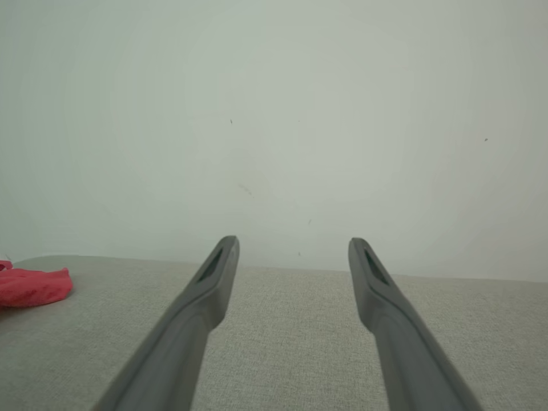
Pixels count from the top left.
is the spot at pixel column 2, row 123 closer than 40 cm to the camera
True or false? false
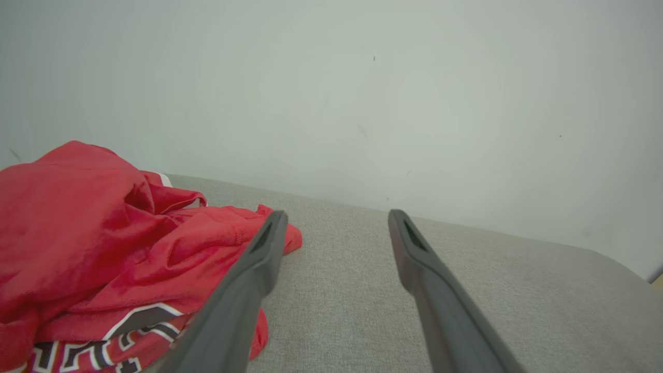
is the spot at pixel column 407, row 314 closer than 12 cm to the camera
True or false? false
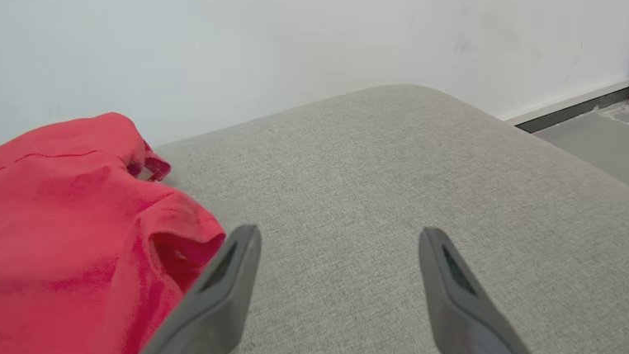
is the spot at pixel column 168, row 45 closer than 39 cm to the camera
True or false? false
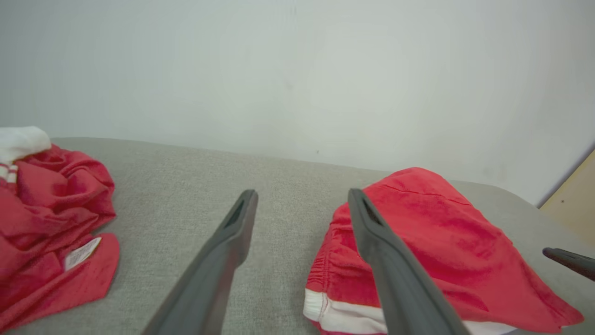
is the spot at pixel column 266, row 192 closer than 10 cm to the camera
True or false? false
